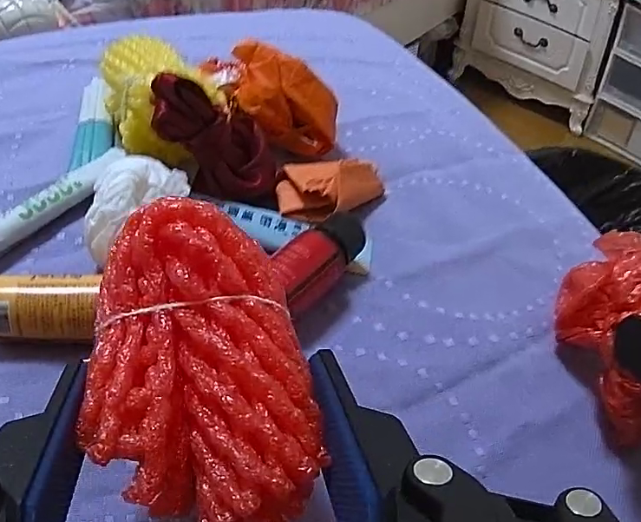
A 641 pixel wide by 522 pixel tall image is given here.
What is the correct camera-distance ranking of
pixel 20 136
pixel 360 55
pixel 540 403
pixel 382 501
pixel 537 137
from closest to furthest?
1. pixel 382 501
2. pixel 540 403
3. pixel 20 136
4. pixel 360 55
5. pixel 537 137

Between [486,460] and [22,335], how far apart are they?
0.162 meters

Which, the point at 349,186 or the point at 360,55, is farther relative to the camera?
the point at 360,55

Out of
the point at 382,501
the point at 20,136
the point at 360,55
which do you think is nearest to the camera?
the point at 382,501

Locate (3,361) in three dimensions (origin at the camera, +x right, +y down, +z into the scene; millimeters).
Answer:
(-108, 37, 158)

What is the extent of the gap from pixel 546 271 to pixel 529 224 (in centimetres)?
3.1

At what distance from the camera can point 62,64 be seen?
1.038 ft

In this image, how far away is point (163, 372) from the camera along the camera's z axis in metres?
0.096

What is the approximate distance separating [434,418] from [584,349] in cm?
7.9

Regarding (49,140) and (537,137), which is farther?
(537,137)

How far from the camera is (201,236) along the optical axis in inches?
4.24

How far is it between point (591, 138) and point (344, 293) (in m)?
1.834

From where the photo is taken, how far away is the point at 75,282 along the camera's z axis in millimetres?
163

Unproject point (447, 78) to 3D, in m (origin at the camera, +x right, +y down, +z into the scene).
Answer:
(0.483, -0.644, 1.826)

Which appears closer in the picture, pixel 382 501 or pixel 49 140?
pixel 382 501

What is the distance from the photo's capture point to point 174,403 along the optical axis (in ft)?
0.312

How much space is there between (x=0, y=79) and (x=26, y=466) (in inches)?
12.69

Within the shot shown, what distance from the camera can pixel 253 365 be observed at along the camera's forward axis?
0.100 meters

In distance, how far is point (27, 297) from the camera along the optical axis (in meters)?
0.156

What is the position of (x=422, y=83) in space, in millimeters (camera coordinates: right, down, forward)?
(74, -118, 347)

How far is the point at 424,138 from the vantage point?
0.292 meters

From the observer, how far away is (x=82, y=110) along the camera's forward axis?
0.263 meters

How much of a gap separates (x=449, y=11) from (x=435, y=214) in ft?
5.397
